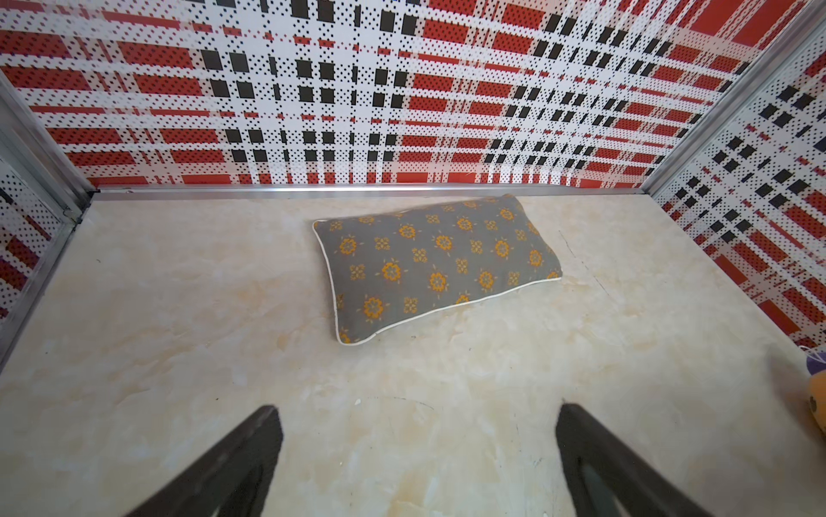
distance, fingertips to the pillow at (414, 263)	28.7 cm.
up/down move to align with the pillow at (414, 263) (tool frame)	Down 9.1 cm.
